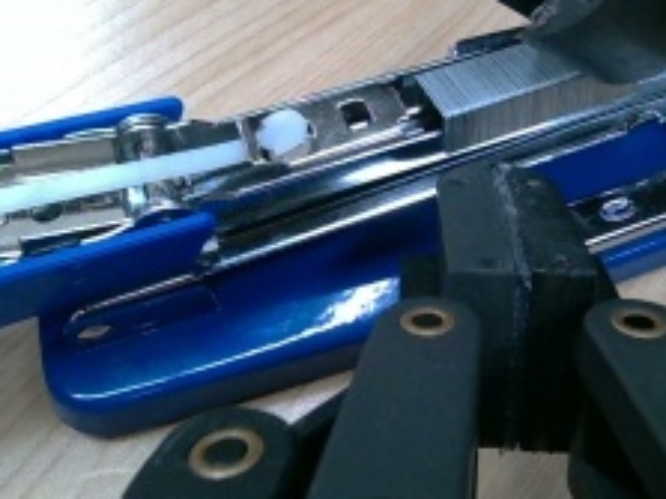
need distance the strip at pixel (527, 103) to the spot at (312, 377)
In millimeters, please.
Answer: ~58 mm
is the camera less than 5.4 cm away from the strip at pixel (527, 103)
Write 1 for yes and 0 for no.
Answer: 0
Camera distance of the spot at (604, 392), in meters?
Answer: ~0.061 m
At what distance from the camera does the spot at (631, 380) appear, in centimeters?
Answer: ~5.7 cm
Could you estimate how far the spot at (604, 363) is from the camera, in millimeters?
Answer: ~61 mm
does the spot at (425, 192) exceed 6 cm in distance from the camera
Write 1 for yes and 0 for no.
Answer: 1
